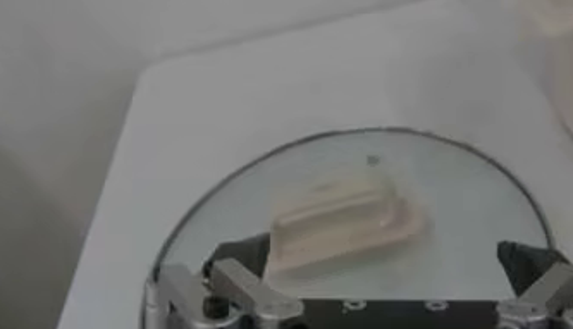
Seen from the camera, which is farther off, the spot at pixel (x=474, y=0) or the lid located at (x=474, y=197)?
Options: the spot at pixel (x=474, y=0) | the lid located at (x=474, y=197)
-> the spot at pixel (x=474, y=0)
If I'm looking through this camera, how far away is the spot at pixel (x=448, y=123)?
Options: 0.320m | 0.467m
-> 0.467m
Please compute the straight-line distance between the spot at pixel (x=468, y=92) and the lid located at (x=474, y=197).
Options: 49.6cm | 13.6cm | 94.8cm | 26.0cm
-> 13.6cm
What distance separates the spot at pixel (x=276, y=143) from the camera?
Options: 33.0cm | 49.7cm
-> 49.7cm
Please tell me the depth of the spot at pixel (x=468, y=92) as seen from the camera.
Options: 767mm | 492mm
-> 492mm
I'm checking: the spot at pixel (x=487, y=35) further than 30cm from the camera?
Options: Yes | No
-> Yes
